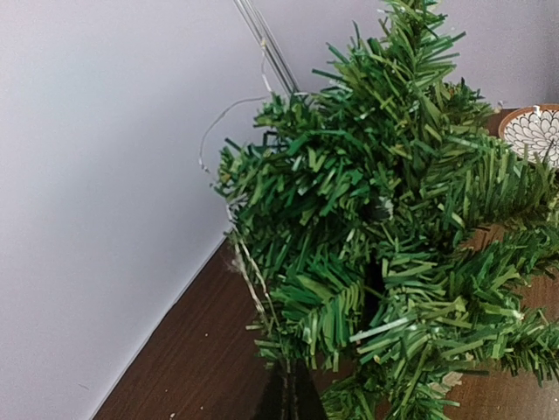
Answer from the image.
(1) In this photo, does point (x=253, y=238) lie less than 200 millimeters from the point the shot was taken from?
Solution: yep
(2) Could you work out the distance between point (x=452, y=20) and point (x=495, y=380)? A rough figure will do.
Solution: approximately 654 millimeters
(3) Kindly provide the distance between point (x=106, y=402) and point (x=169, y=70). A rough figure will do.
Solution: approximately 666 millimeters
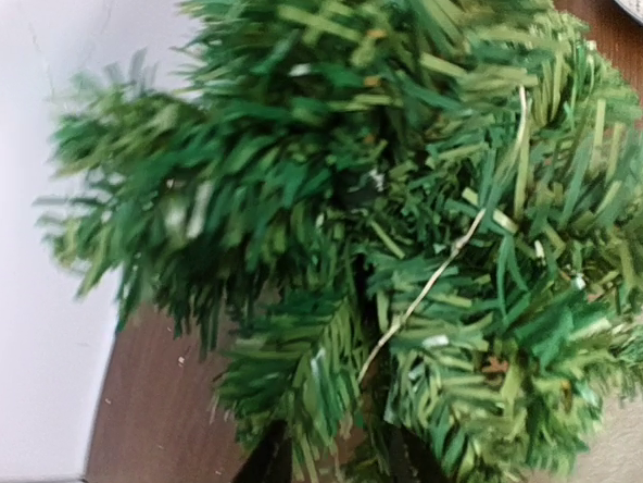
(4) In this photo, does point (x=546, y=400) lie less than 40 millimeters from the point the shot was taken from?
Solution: nope
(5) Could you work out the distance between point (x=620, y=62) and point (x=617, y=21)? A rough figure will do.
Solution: approximately 63 millimeters
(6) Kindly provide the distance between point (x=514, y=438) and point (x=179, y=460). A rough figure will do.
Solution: approximately 442 millimeters
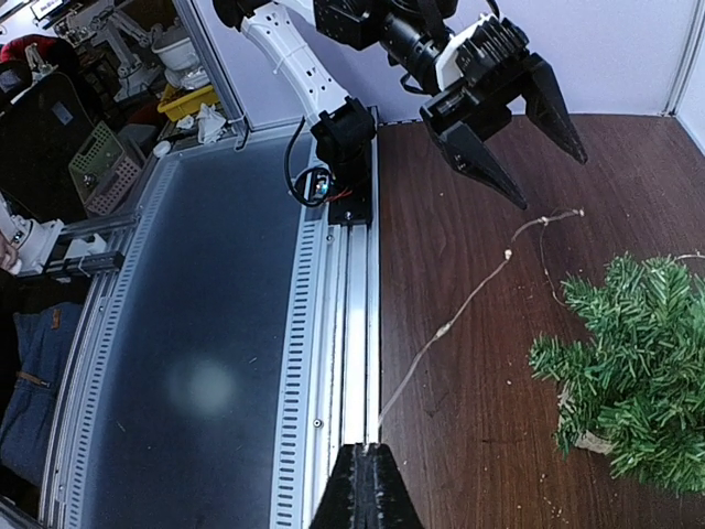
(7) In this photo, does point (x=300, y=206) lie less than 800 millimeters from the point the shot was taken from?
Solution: yep
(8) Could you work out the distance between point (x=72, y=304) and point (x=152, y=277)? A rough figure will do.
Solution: approximately 331 millimeters
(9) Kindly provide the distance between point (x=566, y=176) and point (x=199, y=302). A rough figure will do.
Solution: approximately 639 millimeters
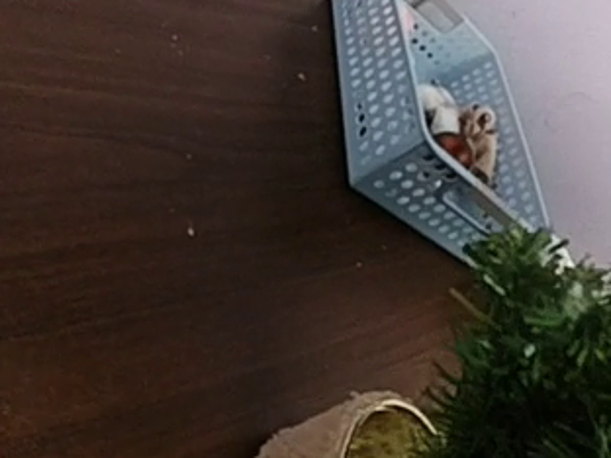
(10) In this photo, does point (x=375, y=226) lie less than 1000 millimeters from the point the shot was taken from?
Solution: yep
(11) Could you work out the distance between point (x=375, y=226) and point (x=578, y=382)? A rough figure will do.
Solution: approximately 344 millimeters
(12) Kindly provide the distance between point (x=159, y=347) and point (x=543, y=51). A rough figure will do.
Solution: approximately 680 millimeters
